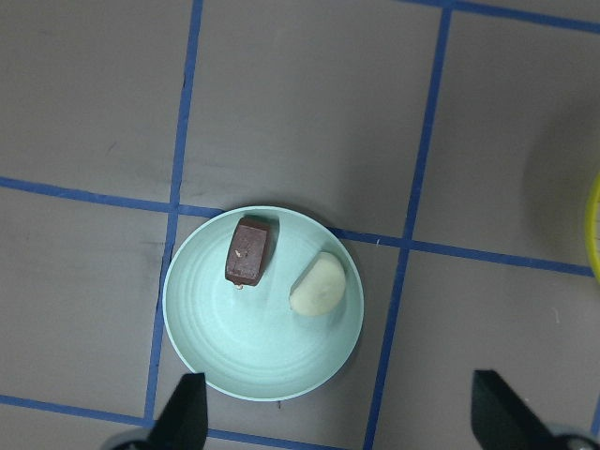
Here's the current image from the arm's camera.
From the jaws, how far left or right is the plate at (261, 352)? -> Left 5.6 centimeters.
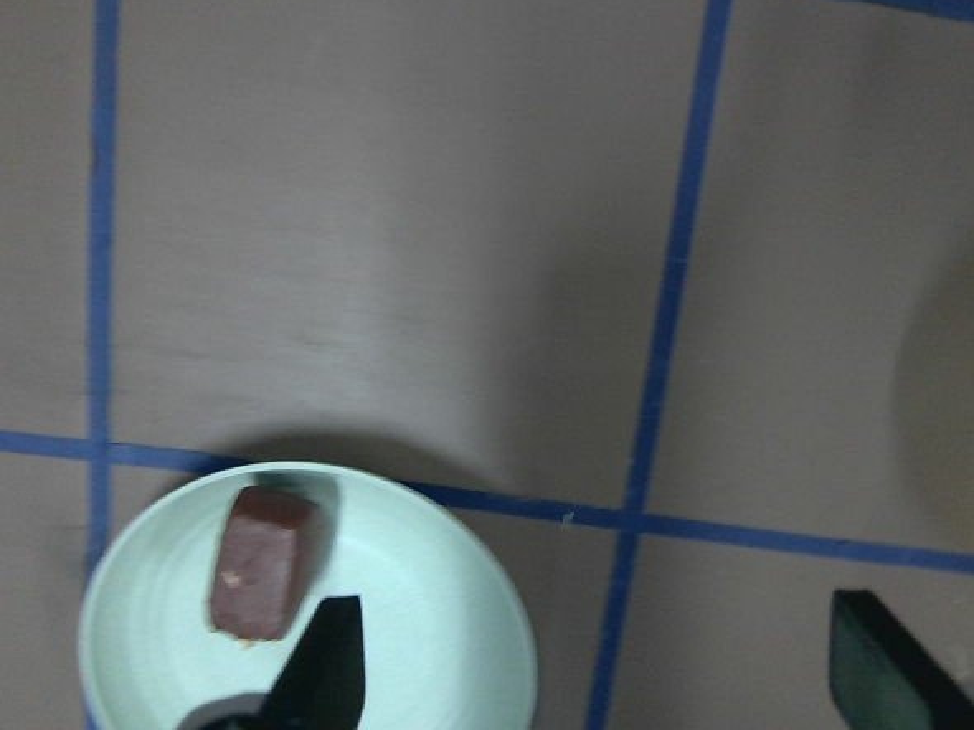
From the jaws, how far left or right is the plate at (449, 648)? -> Left 5.1 centimeters.
